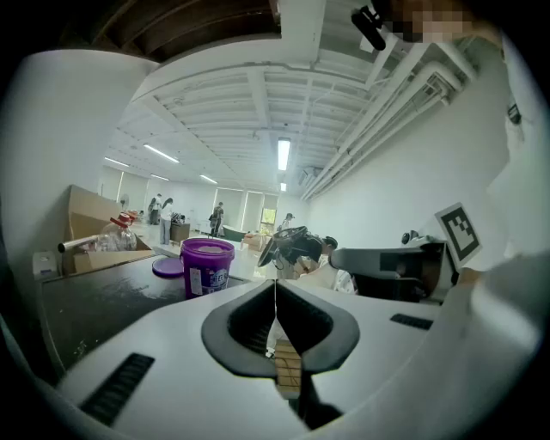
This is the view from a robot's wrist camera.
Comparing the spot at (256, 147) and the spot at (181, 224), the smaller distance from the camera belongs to the spot at (256, 147).
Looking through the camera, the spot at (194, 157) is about 3.37 m away.
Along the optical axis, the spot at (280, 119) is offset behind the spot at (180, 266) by 1.26 m.
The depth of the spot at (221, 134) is 2.25 m.
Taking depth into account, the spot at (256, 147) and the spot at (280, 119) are 1.08 m apart.
